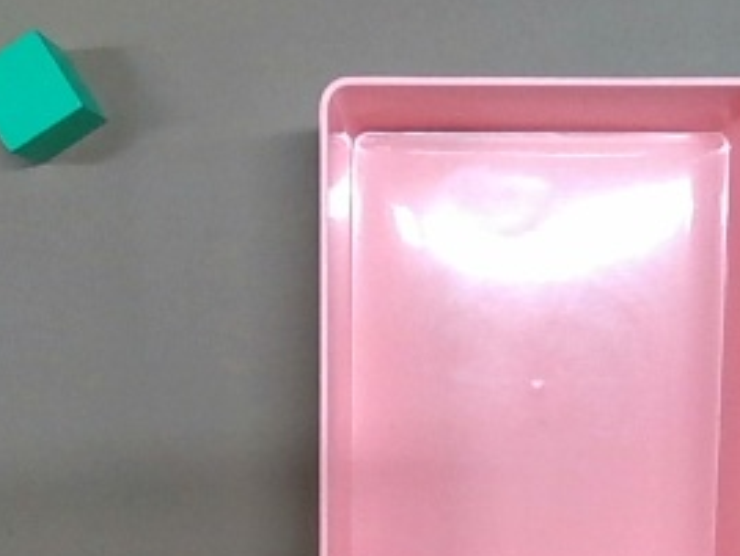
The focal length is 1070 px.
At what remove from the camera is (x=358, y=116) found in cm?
59.5

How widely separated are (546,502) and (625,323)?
11.6 cm

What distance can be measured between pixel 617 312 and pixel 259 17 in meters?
0.267

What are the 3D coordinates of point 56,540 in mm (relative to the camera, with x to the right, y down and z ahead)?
(-192, 161, 638)

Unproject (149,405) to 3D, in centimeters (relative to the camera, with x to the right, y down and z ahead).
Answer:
(-13.2, 7.7, 63.6)

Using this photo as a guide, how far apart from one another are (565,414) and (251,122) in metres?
0.250

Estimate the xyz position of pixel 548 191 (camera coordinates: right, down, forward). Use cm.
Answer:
(10.3, -4.8, 62.6)

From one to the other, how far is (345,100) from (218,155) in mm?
108

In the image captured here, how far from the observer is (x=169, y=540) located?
2.084 ft

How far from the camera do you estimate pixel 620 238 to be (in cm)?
62.4

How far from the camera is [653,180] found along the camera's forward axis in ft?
2.044

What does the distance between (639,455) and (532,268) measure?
0.419ft

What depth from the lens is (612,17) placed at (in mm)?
626

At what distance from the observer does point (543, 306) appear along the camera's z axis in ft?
2.055

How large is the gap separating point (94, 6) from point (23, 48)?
6.3cm

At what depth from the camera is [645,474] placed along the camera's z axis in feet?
2.042

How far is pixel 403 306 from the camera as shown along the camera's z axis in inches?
24.86

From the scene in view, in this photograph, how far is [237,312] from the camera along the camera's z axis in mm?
634
